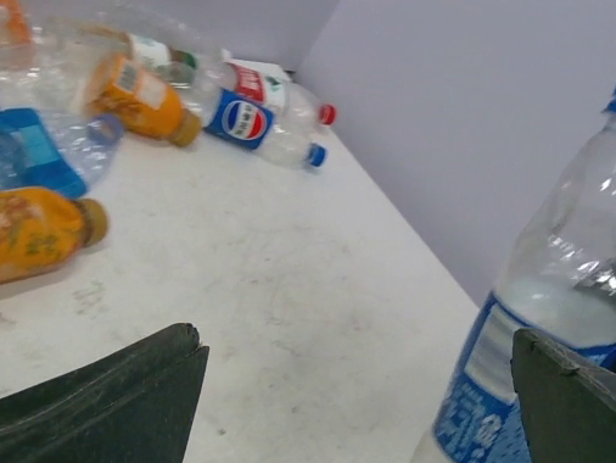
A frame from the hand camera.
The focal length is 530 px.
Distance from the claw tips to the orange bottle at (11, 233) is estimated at 0.340 metres.
